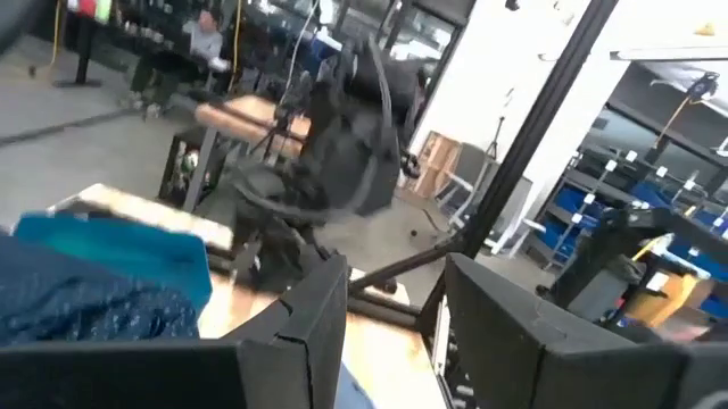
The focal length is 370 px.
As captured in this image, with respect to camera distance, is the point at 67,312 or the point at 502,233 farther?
the point at 502,233

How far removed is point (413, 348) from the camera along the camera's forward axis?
0.758 meters

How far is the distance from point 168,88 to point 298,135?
2913 millimetres

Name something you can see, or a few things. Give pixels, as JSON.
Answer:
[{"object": "person", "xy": [205, 33]}]

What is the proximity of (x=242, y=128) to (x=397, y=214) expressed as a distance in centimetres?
281.3

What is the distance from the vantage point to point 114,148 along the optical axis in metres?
2.941

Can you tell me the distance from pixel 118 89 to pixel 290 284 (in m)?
4.571

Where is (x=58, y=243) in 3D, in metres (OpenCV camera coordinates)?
(-0.498, 0.058, 0.588)

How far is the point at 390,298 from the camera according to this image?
0.871 m

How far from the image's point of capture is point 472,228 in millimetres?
730

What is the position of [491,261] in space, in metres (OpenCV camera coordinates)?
(1.313, 0.564, 3.843)

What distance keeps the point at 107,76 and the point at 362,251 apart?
12.033 feet

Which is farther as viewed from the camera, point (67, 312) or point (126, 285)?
point (126, 285)

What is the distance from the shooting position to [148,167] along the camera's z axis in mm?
2872

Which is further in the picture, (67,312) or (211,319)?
(211,319)

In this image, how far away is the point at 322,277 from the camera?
0.088 metres

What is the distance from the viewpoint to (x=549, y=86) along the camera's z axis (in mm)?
646

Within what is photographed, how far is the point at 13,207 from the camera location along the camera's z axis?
1883mm
